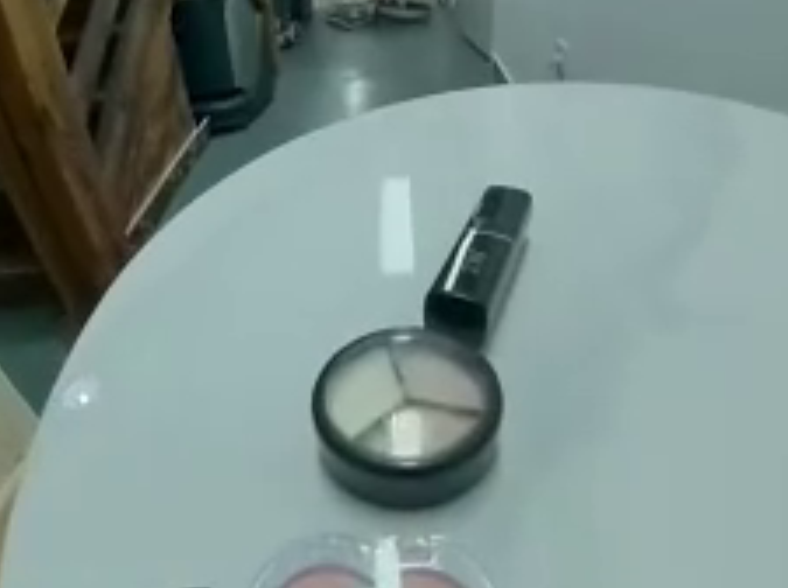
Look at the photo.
The round compact at [404, 400] has a width of 4.6 centimetres.
The scene depth at the round compact at [404, 400] is 13.5 centimetres.
